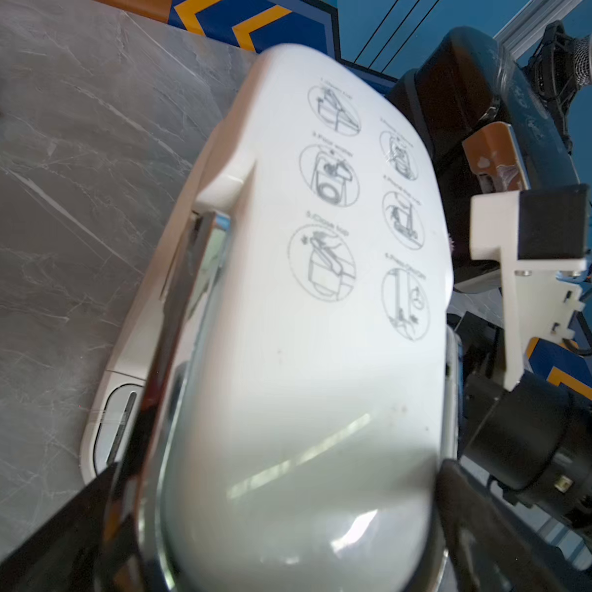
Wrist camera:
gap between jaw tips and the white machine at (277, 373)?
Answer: 4 centimetres
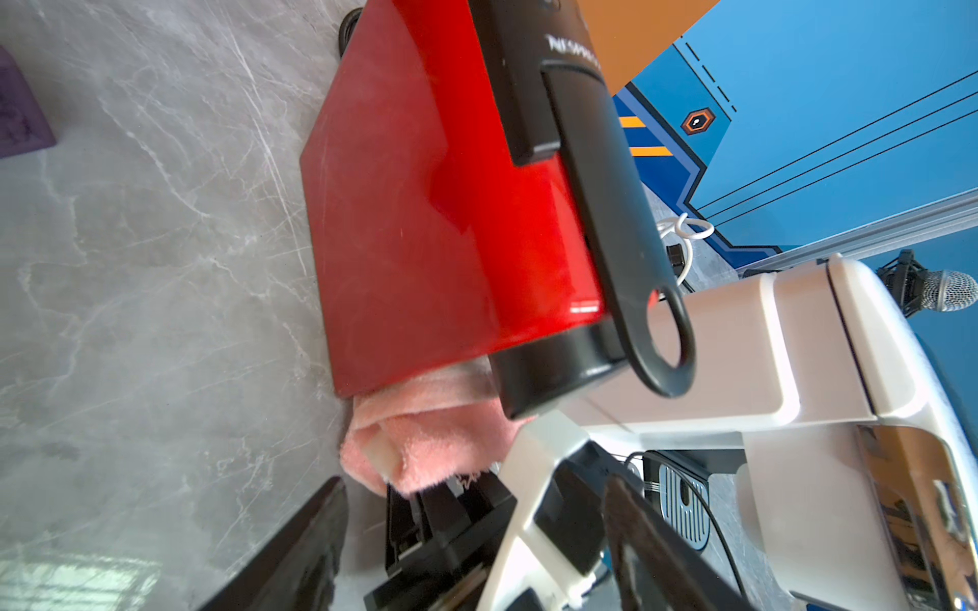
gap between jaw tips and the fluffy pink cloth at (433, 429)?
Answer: 8 centimetres
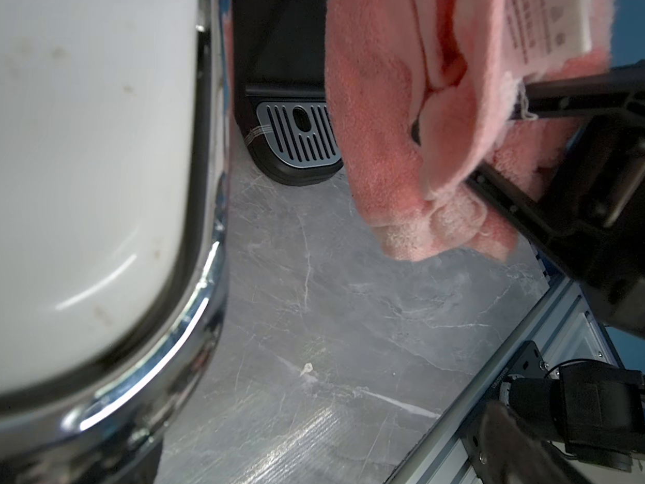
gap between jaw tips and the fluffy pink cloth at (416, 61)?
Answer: 11 centimetres
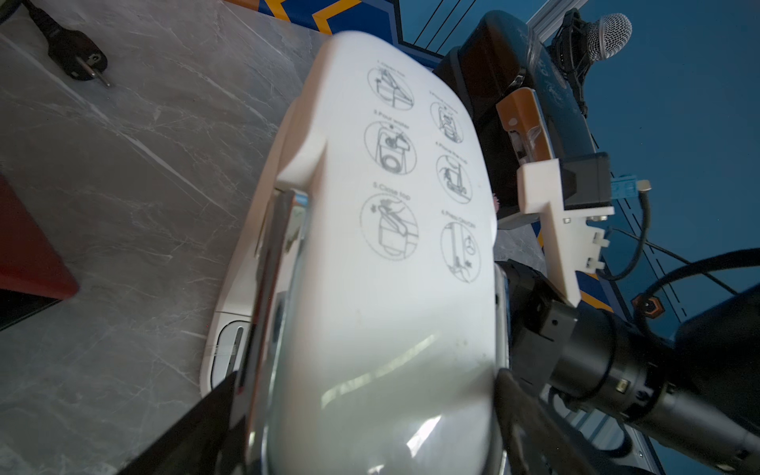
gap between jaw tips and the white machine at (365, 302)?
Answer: 4 centimetres
